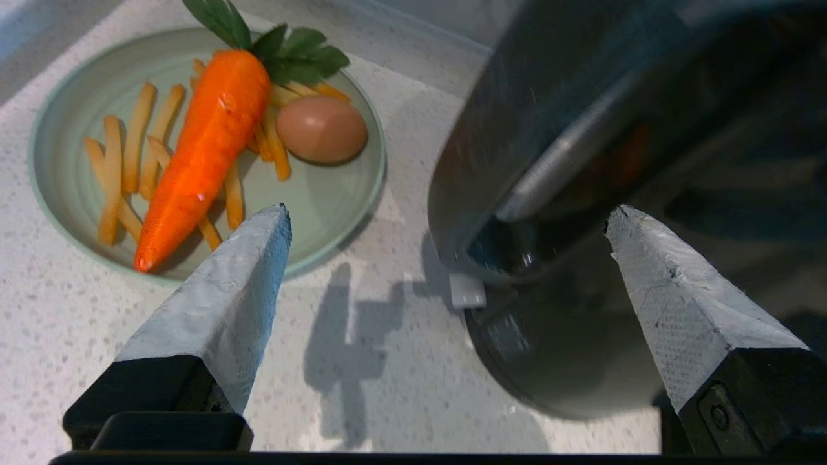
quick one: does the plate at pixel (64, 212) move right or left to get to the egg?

right

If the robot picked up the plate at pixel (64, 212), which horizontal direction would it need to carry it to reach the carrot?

right

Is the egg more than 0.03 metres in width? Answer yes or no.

yes

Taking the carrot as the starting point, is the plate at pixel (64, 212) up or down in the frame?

down

